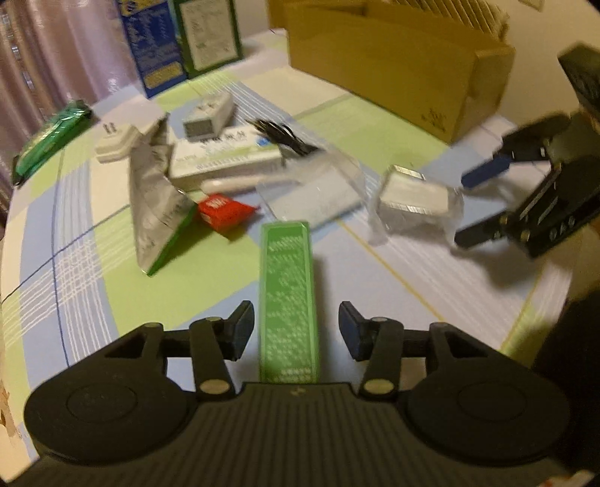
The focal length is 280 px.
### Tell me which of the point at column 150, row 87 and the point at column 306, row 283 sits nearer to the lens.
Pretty sure it's the point at column 306, row 283.

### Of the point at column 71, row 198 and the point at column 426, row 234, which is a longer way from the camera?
The more distant is the point at column 71, row 198.

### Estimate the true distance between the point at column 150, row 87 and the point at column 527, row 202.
Roughly 58.6 cm.

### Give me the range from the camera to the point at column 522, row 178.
27.1 cm.

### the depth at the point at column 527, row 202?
The depth is 14.1 cm.

